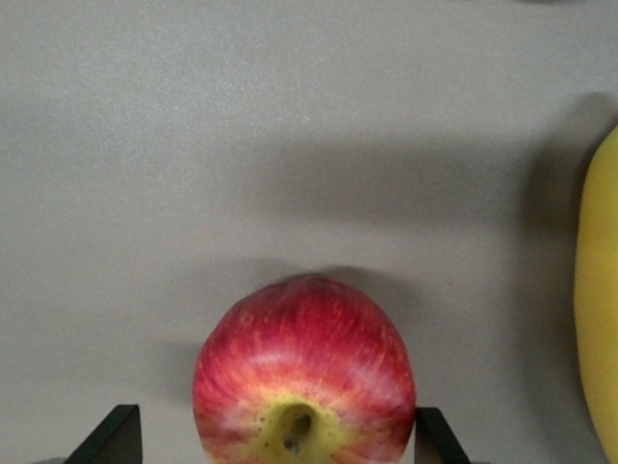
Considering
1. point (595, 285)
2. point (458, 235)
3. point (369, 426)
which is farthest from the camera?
point (458, 235)

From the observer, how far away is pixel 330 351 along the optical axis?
0.436 feet

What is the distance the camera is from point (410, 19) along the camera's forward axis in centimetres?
16.8

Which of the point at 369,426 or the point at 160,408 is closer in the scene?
the point at 369,426

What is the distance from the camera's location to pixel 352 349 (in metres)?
0.14

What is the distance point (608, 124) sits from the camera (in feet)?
0.55

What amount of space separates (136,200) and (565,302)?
176 mm

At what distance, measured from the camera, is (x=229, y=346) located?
139 millimetres

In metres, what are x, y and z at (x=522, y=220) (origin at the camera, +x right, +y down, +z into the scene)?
(0.081, -0.004, 0.177)

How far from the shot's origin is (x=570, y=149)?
17.1 centimetres

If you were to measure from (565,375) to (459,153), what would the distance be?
0.10 m

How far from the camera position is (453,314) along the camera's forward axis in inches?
7.30

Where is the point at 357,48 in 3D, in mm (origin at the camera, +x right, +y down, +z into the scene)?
(17, -66, 171)

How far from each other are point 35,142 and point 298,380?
0.14 metres

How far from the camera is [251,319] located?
142 mm

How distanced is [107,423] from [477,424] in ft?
0.48

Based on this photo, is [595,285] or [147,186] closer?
[595,285]

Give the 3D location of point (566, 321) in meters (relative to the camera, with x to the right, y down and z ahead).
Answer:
(0.103, 0.036, 0.183)

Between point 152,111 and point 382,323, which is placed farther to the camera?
point 152,111

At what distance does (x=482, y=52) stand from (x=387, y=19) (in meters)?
0.04

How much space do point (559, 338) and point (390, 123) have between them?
0.11 m

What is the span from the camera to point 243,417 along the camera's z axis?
0.14 m

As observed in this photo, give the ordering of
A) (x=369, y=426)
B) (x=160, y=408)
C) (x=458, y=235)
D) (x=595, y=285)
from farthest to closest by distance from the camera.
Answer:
(x=160, y=408) > (x=458, y=235) > (x=595, y=285) > (x=369, y=426)
